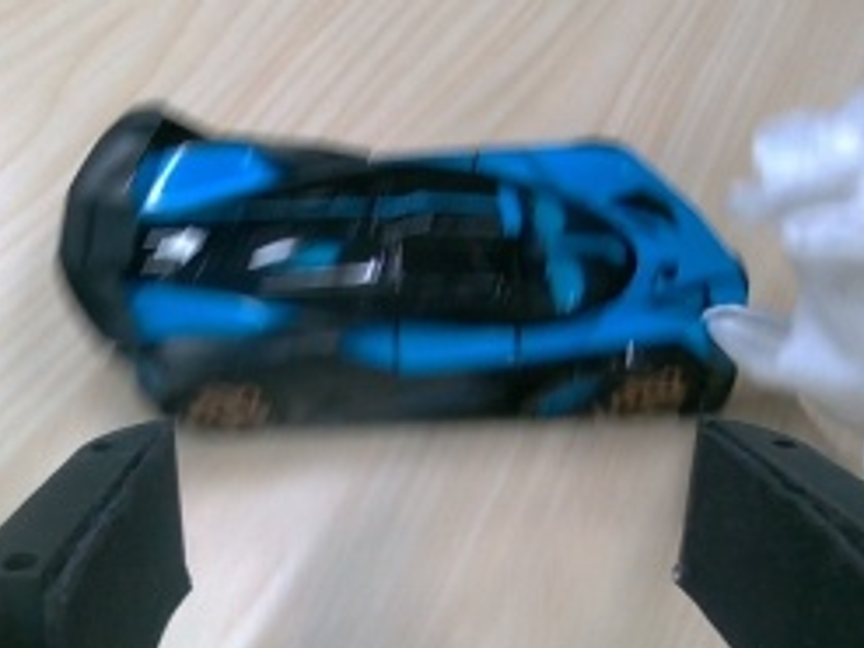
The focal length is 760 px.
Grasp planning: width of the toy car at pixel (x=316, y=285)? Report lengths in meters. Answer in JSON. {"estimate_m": 0.056}
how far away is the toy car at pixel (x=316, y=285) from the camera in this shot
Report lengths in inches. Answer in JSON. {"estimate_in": 5.9}
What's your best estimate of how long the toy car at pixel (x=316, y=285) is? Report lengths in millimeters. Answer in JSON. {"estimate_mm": 134}
